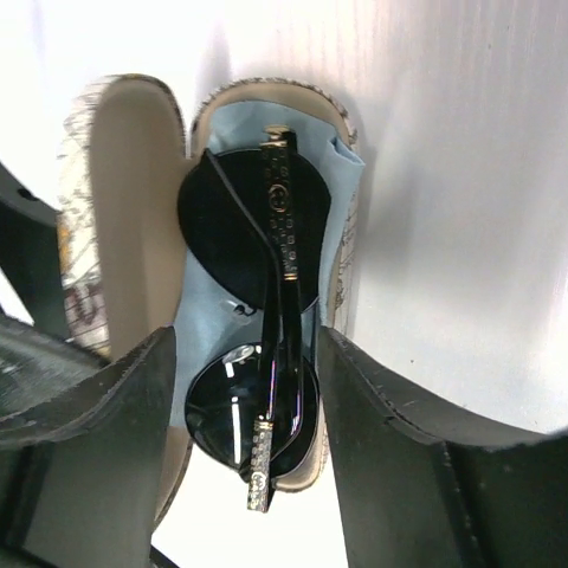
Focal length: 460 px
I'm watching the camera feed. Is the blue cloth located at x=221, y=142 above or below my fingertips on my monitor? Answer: above
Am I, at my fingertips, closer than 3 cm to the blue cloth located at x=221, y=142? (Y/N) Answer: N
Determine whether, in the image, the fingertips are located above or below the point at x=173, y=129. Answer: below
